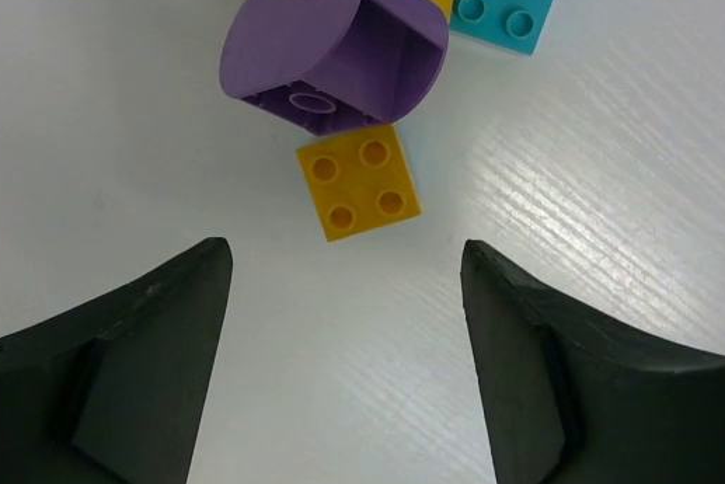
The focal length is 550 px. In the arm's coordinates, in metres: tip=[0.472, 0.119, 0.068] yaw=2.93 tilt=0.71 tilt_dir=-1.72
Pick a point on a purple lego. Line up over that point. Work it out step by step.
Purple lego: pixel (334, 48)
Going straight down, the gripper lands at: (350, 230)
Gap right in the image ≈ 0.001 m
Gap up in the image ≈ 0.052 m
Image right, in the arm's axes = (cos(yaw), sin(yaw)) = (cos(2.93), sin(2.93)) = (-0.978, 0.210)
Image up, in the arm's axes = (-sin(yaw), cos(yaw)) = (-0.210, -0.978)
Move = gap right · image right + gap up · image up = 0.001 · (-0.978, 0.210) + 0.052 · (-0.210, -0.978) = (-0.012, -0.051) m
New position = tip + move = (0.472, 0.119) + (-0.012, -0.051) = (0.460, 0.068) m
Distance to move = √((-0.012)² + (-0.051)²) = 0.052 m
Lined up before the move (within 0.02 m)? 0.052 ≥ 0.02, so no
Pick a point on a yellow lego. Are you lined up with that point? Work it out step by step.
Yellow lego: pixel (355, 171)
Going straight down, the gripper lands at: (350, 230)
Gap right in the image ≈ 0.002 m
Gap up in the image ≈ 0.019 m
Image right, in the arm's axes = (cos(yaw), sin(yaw)) = (cos(2.93), sin(2.93)) = (-0.978, 0.210)
Image up, in the arm's axes = (-sin(yaw), cos(yaw)) = (-0.210, -0.978)
Move = gap right · image right + gap up · image up = 0.002 · (-0.978, 0.210) + 0.019 · (-0.210, -0.978) = (-0.006, -0.018) m
New position = tip + move = (0.472, 0.119) + (-0.006, -0.018) = (0.466, 0.101) m
Distance to move = √((-0.006)² + (-0.018)²) = 0.019 m
Lined up (within 0.02 m)? 0.019 < 0.02, so yes
